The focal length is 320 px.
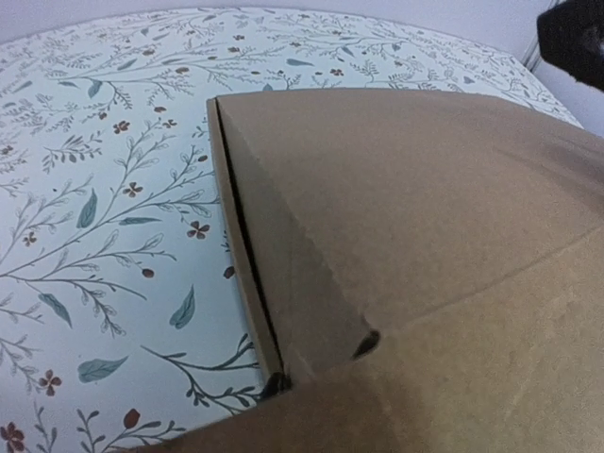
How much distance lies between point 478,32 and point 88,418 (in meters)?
0.800

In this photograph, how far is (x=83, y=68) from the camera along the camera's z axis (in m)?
0.301

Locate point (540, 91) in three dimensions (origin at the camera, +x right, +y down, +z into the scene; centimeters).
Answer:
(46.4, -25.2, 46.5)

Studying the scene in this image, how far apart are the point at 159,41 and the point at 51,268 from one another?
322 mm

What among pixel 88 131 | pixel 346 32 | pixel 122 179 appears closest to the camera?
pixel 122 179

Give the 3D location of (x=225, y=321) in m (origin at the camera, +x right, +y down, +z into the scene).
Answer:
(-0.040, 0.054, 0.167)

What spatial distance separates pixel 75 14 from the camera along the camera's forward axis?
38.0cm

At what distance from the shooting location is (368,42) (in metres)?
0.411

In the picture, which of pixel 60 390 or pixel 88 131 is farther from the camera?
pixel 88 131

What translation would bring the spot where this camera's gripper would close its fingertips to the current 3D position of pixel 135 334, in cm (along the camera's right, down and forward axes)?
(-9.0, 0.9, 6.1)

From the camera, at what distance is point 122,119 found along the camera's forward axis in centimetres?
25.1

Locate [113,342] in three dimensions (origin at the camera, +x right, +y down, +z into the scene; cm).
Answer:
(-10.2, 6.6, 14.9)

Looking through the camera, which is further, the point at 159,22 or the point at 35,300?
the point at 159,22

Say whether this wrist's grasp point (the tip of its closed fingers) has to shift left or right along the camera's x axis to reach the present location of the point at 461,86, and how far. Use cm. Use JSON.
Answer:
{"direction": "right", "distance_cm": 22.5}

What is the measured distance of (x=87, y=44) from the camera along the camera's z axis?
340mm

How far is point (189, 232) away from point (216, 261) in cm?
2.8

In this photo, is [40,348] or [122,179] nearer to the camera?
[40,348]

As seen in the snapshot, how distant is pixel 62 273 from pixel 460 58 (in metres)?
0.598

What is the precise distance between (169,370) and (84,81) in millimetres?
324

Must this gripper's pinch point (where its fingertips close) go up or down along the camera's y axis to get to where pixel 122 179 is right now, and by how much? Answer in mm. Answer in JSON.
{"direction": "up", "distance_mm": 84}

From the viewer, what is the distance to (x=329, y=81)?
1.064 feet

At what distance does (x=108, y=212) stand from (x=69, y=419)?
13.6cm

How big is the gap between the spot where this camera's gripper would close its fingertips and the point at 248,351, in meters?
0.074

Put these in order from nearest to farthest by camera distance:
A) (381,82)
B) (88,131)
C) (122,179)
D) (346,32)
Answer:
(122,179), (88,131), (381,82), (346,32)

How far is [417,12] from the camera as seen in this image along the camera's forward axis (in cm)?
48.7

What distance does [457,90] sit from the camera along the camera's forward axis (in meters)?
0.368

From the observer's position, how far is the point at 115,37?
1.160ft
